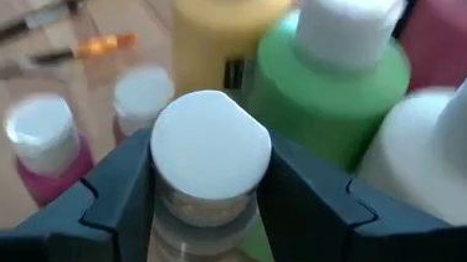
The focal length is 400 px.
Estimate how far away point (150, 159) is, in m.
0.088
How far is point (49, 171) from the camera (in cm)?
16.7
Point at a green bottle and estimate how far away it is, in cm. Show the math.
Pixel: (332, 76)
Edges: (285, 17), (403, 95)
Span in pixels = sqrt((403 - 285)^2 + (95 - 17)^2) = 141 px
Actual span: about 4.7 cm
Distance = focal length * actual span / span in pixels = 400 * 4.7 / 141 = 13.3 cm
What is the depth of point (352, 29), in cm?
11.0
